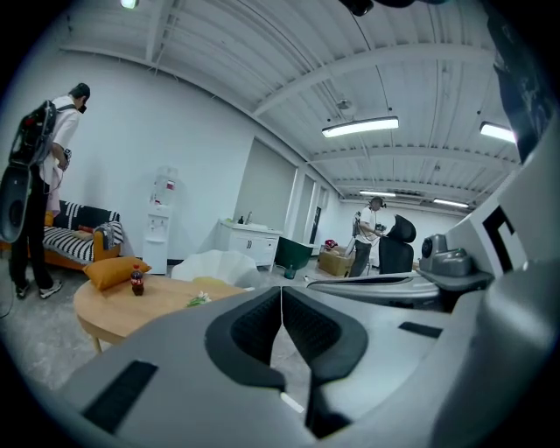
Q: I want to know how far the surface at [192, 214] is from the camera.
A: 66.6 in.
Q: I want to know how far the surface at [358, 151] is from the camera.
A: 92.2 in.
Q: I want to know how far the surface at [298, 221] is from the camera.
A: 145.5 in.
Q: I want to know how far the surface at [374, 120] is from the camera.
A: 47.6 in.
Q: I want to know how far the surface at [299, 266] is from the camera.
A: 105.4 in.
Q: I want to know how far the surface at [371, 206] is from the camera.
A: 83.1 in.
